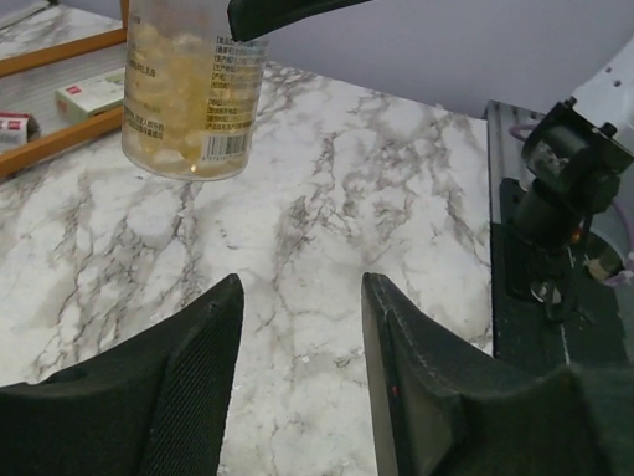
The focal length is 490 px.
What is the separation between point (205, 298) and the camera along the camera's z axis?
12.3 cm

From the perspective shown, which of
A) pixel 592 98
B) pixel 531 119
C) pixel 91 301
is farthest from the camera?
pixel 531 119

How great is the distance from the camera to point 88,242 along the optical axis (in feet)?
1.407

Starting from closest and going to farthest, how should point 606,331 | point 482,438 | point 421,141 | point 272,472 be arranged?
point 482,438, point 272,472, point 606,331, point 421,141

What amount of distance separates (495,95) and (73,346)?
0.669 m

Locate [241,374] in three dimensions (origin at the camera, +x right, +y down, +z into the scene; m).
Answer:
(-0.056, 0.101, 0.364)

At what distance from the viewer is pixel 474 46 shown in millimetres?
706

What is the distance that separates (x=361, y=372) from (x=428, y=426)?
0.329 m

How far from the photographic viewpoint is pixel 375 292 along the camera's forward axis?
12.7 centimetres

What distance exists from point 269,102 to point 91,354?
41.6 centimetres

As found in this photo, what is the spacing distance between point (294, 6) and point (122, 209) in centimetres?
35.3

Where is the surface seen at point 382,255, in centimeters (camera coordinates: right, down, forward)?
(6.5, 1.7, 48.0)

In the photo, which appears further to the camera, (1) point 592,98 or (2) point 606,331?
(2) point 606,331

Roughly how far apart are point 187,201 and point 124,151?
0.309m

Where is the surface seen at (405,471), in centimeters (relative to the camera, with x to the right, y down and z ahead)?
(1.5, 3.9, 8.1)

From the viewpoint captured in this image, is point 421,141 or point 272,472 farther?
point 421,141

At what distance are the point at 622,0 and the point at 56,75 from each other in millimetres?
745

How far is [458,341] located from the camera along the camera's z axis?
0.094 m

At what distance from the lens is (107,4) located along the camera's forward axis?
0.780 metres

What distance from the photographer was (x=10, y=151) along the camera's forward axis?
1.487 ft

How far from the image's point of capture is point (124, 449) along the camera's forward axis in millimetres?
61

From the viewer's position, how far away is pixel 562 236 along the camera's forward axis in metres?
0.491

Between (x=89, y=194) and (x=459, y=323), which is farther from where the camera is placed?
(x=89, y=194)
